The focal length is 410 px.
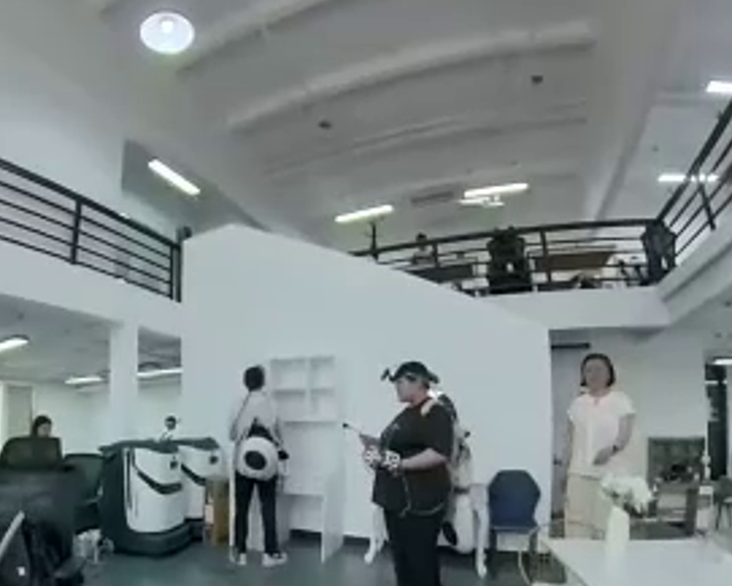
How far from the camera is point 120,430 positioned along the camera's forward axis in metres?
3.573

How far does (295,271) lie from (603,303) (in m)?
3.770

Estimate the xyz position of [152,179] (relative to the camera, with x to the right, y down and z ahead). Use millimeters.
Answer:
(-3564, -2177, 6702)

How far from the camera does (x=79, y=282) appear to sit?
134.48 inches

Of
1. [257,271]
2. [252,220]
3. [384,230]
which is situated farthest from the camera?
[384,230]

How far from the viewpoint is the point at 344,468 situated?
374.8 centimetres

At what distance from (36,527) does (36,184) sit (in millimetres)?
3666

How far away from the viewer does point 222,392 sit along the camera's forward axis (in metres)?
4.252

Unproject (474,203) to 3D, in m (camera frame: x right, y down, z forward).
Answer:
(2.197, -1.830, 8.873)

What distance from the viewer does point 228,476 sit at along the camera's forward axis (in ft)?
11.891

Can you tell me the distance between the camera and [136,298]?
4.105 meters

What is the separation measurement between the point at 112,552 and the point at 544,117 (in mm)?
8574

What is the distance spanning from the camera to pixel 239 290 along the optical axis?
4615mm

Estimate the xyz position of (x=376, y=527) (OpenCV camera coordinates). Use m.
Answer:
(0.192, 2.095, 3.369)

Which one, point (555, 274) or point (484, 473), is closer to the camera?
point (484, 473)

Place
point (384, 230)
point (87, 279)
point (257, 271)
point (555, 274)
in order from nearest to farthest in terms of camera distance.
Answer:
point (87, 279)
point (257, 271)
point (555, 274)
point (384, 230)

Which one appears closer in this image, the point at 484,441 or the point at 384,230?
the point at 484,441

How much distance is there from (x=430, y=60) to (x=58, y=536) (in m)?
6.833

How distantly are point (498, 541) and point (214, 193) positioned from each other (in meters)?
6.517

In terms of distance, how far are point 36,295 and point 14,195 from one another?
44.55 inches

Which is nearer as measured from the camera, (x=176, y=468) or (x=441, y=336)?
(x=176, y=468)

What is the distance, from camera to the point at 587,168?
315.47 inches

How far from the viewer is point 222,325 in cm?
453.7
